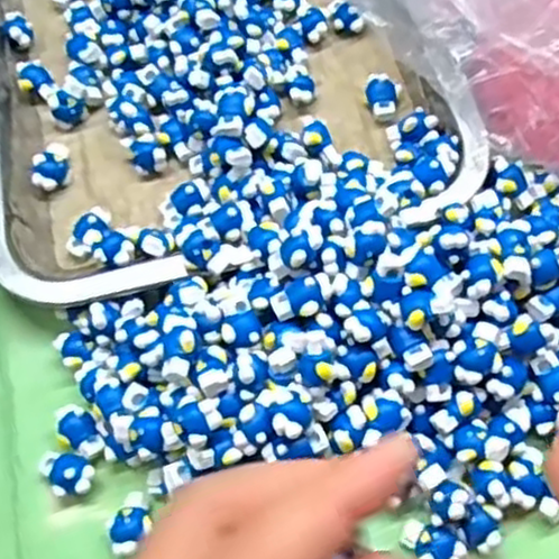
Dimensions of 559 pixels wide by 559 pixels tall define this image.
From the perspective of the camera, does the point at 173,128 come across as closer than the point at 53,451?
No

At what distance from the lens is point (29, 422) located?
0.310 metres

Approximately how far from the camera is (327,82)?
374 mm

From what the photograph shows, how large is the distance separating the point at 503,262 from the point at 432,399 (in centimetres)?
5.6

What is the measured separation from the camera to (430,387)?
0.288 m

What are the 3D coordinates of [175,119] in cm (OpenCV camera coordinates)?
(-4.5, -7.0, 35.5)

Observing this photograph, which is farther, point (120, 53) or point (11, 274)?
point (120, 53)

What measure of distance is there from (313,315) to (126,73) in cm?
15.8

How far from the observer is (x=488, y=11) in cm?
31.2

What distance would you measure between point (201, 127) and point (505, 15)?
131 mm

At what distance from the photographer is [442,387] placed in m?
0.289

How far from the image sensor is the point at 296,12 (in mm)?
387

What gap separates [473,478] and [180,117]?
0.635 ft

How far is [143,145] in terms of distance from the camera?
35.1 centimetres

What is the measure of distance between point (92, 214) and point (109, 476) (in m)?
0.106

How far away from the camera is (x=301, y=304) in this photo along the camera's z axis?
0.283 m

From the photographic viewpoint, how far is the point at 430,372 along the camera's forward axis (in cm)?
28.7

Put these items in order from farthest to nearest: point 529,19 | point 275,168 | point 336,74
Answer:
point 336,74, point 275,168, point 529,19

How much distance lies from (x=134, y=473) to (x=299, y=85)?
18.2 centimetres

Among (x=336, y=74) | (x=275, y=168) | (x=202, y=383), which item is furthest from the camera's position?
(x=336, y=74)

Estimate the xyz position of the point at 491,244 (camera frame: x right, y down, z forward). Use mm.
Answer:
(78, -13, 295)

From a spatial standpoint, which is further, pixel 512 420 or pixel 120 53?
pixel 120 53

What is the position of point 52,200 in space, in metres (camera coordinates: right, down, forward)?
(-0.099, -0.034, 0.355)
